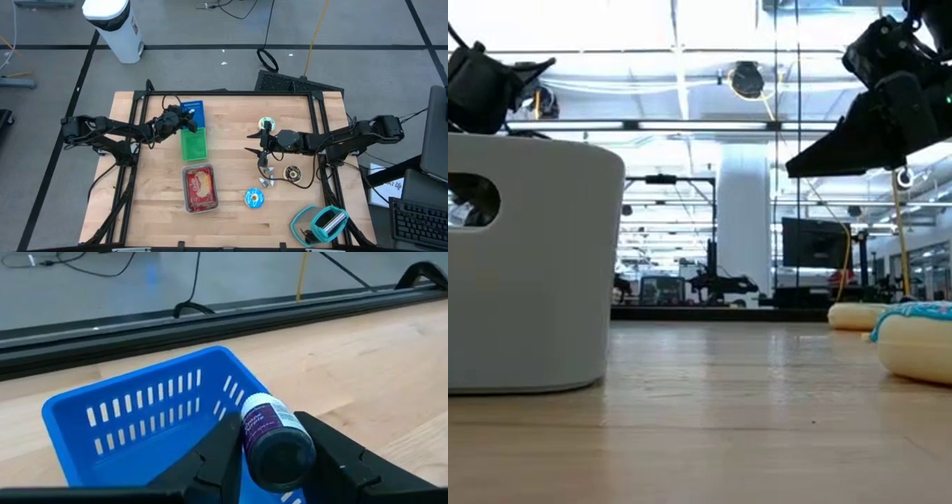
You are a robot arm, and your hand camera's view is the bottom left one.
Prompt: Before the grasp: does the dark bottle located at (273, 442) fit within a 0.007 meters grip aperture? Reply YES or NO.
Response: NO

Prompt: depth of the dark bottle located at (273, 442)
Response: 7.9 centimeters

